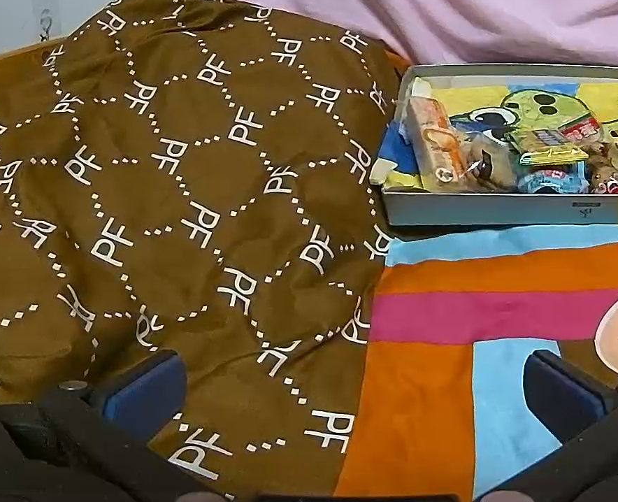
(1) Camera-to-point (216, 150) range? Roughly is fine.
Solution: 43 cm
(2) What is the distance between the camera and point (205, 40)? Roughly is fine.
Solution: 47 cm
(3) Is point (449, 457) nearer to the camera than point (275, 363), or the other way round?
Solution: point (449, 457)
(4) Tell me how far into the scene point (101, 293) sits, measured from the camera. Roughly is fine.
Solution: 32 cm
(5) Is point (433, 477) less than 60 cm out from the lens? Answer yes or no.
Solution: yes
(6) Please give distance of point (216, 150) from point (205, 40). Roughly is fine.
Solution: 13 cm
